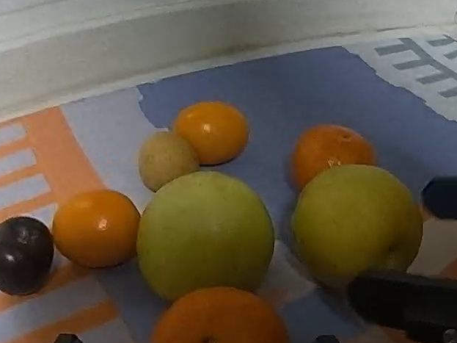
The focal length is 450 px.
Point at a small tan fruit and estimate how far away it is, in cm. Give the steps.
Position in the image: (166, 155)
Edges: (138, 170), (190, 144)
Size in pixels = sqrt((190 - 138)**2 + (170 - 144)**2) = 58 px
Real size ~ 2.6 cm
Distance = focal length * real size / size in pixels = 450 * 2.6 / 58 = 20.2 cm
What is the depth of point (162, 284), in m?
0.151
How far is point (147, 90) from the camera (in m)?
0.278
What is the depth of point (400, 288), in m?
0.120
